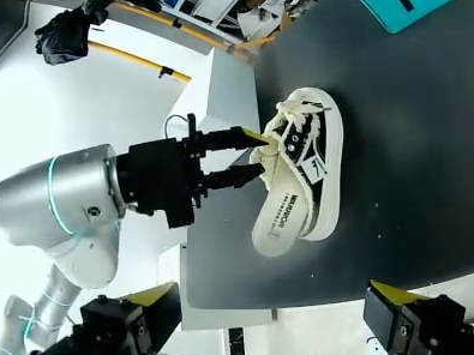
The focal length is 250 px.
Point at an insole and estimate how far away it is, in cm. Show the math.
Location: (281, 218)
Opposite edges: (267, 256), (296, 179)
Size in the image = √((296 − 267)² + (256 − 179)²) = 82 px
Physical size ≈ 11.3 cm
Depth = focal length × physical size / size in the image = 250 × 11.3 / 82 = 34.5 cm
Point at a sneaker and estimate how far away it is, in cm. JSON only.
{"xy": [300, 158], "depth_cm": 33.9}
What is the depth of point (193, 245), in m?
0.73
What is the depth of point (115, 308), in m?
0.07
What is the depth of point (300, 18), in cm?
55.9
